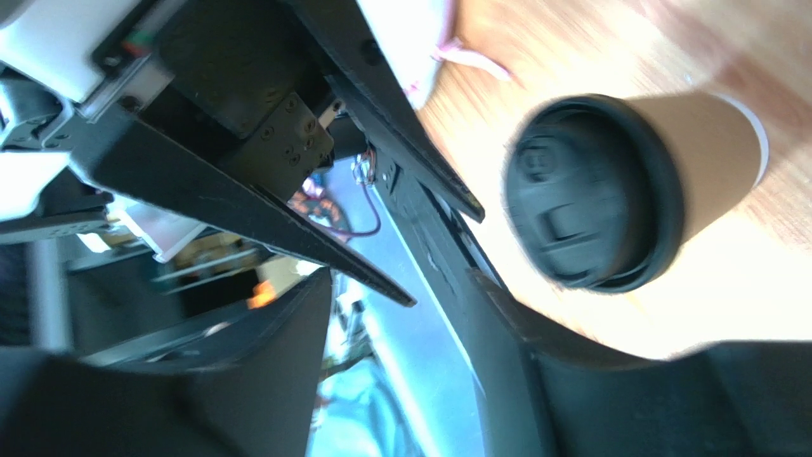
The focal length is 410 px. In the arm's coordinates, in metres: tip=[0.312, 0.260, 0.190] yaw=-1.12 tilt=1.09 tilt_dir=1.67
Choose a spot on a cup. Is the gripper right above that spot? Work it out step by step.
Cup: pixel (632, 169)
Where the gripper would land: (548, 219)
Error right in the image ≈ 0.027 m
Error up in the image ≈ 0.033 m
Image right, in the arm's axes = (cos(yaw), sin(yaw)) = (cos(-1.12), sin(-1.12)) = (0.436, -0.900)
Image up, in the arm's axes = (-sin(yaw), cos(yaw)) = (0.900, 0.436)
Move = error right * image right + error up * image up = 0.027 * (0.436, -0.900) + 0.033 * (0.900, 0.436) = (0.041, -0.010) m
Target = tip + move = (0.312, 0.260) + (0.041, -0.010) = (0.353, 0.250) m
Distance to move = sqrt(0.041^2 + (-0.010)^2) = 0.042 m
Lined up (within 0.02 m)? 0.042 >= 0.02, so no
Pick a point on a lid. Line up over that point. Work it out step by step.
Lid: pixel (582, 197)
Where the gripper would land: (548, 219)
Error right in the image ≈ 0.014 m
Error up in the image ≈ 0.018 m
Image right, in the arm's axes = (cos(yaw), sin(yaw)) = (cos(-1.12), sin(-1.12)) = (0.436, -0.900)
Image up, in the arm's axes = (-sin(yaw), cos(yaw)) = (0.900, 0.436)
Move = error right * image right + error up * image up = 0.014 * (0.436, -0.900) + 0.018 * (0.900, 0.436) = (0.022, -0.005) m
Target = tip + move = (0.312, 0.260) + (0.022, -0.005) = (0.334, 0.255) m
Distance to move = sqrt(0.022^2 + (-0.005)^2) = 0.023 m
Lined up already (within 0.02 m)? 0.023 >= 0.02, so no
